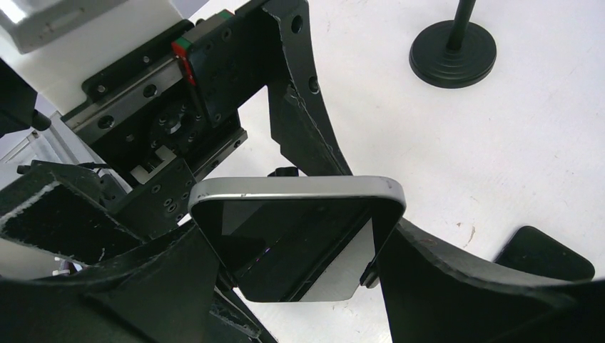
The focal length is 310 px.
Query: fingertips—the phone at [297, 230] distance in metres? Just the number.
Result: 0.043
